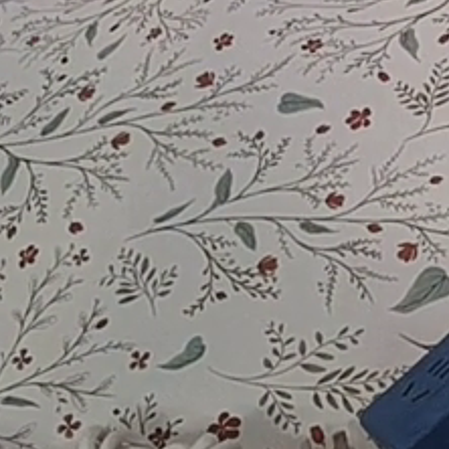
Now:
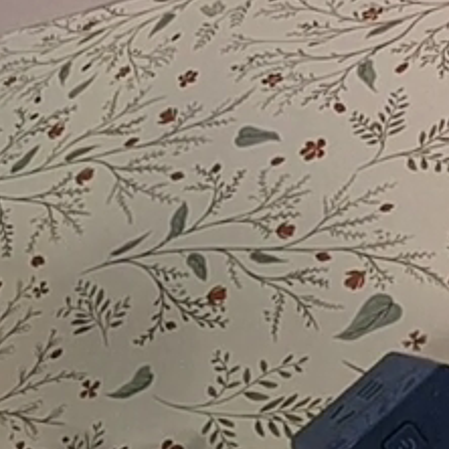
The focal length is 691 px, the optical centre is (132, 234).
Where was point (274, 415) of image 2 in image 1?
[331, 387]
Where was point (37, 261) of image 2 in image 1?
[75, 228]
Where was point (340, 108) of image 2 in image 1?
[384, 77]
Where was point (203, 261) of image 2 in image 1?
[251, 230]
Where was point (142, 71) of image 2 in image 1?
[175, 33]
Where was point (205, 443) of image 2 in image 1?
[263, 416]
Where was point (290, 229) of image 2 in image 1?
[339, 199]
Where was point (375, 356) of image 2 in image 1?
[437, 332]
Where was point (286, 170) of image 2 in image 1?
[332, 139]
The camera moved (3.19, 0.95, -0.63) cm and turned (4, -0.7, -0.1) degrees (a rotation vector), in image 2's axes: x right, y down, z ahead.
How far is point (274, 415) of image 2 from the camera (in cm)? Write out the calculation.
In image 1: (331, 387)
Lens distortion: too large to triangulate
Estimated depth ~ 31.7 cm
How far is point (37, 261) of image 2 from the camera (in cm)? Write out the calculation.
In image 1: (75, 228)
Lens distortion: small
With the camera's turn undone = (75, 228) rotated by (-4, 0.7, 0.1) degrees = (83, 276)
Disparity in x = 83 - 37 = 46 px
Pixels from centre = 83 - 132 = -49 px
Depth = (focal length * move right - pixels from centre * move ahead) / disparity = (691 * 3.19 - (-49) * (-0.63)) / 46 = (2204.29 - 30.87) / 46 = 2173.42 / 46 = 47.2 cm
